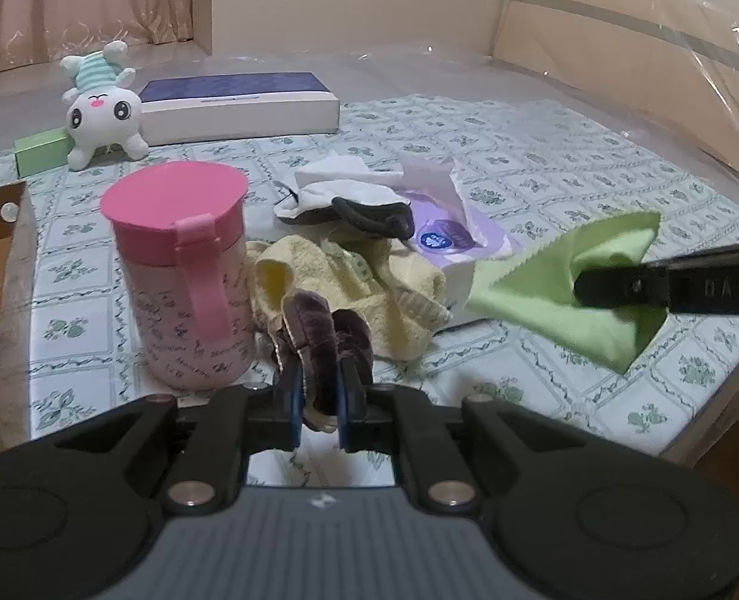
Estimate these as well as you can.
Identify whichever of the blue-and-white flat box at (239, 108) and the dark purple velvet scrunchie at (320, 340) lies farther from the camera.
blue-and-white flat box

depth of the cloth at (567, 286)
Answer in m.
0.218

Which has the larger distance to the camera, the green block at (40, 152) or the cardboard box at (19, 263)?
green block

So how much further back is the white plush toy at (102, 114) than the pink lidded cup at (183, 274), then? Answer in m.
0.286

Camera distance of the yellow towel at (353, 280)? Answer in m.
0.328

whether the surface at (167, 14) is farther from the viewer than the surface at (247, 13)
Yes

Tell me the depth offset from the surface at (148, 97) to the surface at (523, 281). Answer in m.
-0.415

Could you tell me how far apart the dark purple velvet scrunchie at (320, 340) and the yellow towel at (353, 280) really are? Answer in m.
0.192

